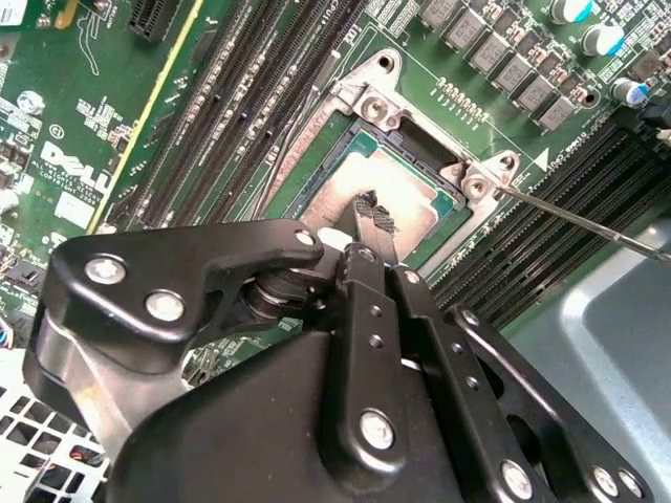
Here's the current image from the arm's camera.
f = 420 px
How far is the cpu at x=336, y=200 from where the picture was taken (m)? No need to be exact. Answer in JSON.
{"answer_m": 0.15}

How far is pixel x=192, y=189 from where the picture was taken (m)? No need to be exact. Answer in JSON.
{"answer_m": 0.16}

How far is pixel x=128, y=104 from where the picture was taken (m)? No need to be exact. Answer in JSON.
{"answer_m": 0.14}

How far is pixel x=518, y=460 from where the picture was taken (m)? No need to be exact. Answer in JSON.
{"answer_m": 0.07}

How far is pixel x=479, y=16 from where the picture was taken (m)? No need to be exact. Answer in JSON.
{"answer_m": 0.12}

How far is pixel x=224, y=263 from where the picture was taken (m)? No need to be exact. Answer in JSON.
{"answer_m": 0.09}

